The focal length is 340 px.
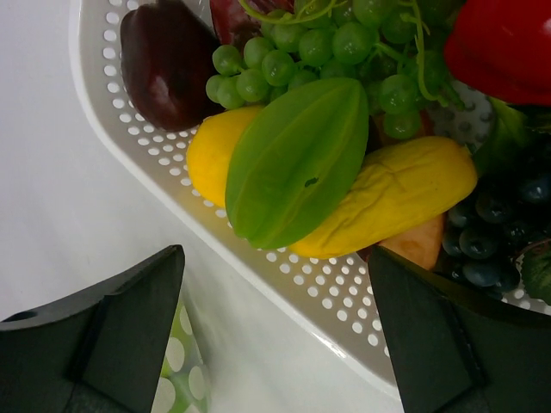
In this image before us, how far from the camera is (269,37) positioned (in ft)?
0.612

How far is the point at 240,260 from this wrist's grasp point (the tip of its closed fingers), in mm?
67

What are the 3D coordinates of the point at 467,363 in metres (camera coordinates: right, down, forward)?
(0.041, 0.033, 0.073)

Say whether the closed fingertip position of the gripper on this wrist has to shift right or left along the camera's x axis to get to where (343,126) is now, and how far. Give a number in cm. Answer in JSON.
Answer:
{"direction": "right", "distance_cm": 3.1}

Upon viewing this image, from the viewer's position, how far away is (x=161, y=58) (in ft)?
0.698

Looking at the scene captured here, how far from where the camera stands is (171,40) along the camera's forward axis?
21.3 cm

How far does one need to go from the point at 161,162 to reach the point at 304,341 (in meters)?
0.204

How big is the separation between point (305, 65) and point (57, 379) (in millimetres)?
173

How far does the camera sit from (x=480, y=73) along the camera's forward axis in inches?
5.41

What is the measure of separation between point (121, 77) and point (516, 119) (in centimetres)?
25.5

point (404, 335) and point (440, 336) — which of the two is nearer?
point (440, 336)

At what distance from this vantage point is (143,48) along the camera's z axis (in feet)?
0.700

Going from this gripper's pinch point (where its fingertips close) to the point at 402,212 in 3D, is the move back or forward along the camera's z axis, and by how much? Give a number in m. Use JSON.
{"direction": "forward", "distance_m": 0.023}

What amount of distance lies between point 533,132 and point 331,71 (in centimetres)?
10.0

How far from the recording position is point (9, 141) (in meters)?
0.445

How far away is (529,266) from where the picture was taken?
0.624 ft

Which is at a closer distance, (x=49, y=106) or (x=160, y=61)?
(x=160, y=61)

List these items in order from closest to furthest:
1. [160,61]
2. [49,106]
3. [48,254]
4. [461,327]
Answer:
[461,327]
[160,61]
[49,106]
[48,254]

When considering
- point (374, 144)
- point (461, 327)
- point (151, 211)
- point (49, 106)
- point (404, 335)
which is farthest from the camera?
point (49, 106)

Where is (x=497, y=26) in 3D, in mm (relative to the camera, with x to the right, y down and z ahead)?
(74, -62, 113)

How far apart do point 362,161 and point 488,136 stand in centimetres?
8.3

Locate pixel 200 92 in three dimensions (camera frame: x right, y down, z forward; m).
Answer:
(-0.052, -0.078, 0.223)

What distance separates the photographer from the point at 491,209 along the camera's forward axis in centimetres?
16.4

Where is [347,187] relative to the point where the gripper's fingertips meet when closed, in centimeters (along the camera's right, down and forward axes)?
(3.8, -3.1, 2.8)

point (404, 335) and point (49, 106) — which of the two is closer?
point (404, 335)

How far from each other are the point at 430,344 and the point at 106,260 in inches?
16.47

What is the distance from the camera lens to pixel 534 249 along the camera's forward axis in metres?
0.189
